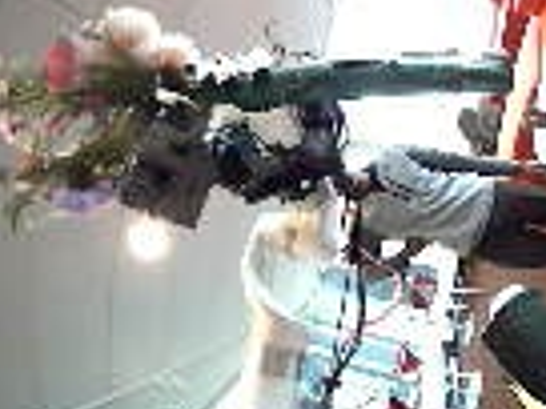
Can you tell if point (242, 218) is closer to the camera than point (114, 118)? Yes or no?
no

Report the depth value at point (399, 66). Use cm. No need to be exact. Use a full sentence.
The depth of point (399, 66) is 20 cm.

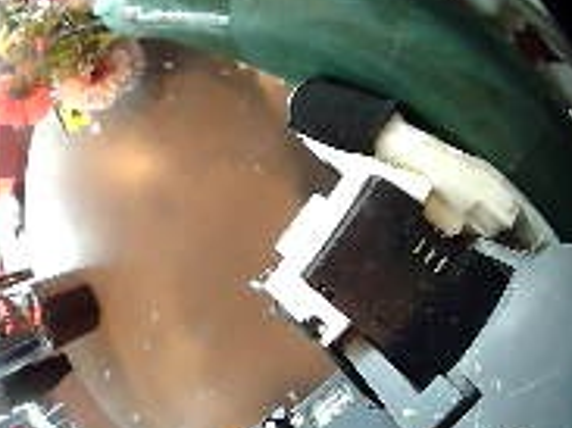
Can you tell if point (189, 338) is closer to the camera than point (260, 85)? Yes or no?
no

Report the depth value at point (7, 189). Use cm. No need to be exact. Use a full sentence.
The depth of point (7, 189) is 90 cm.

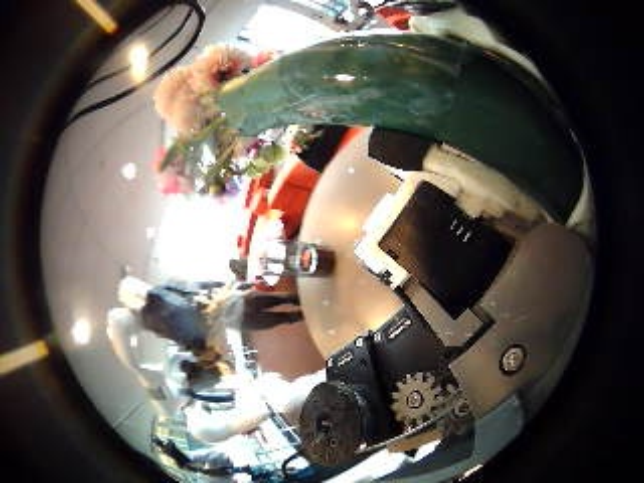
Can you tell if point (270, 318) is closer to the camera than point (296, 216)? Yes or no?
yes

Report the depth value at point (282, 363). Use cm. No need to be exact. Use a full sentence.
The depth of point (282, 363) is 232 cm.

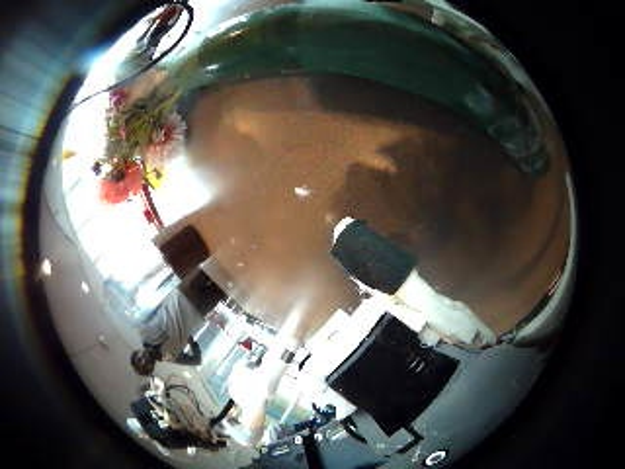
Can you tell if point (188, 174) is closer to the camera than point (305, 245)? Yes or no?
no

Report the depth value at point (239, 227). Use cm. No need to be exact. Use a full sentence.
The depth of point (239, 227) is 17 cm.

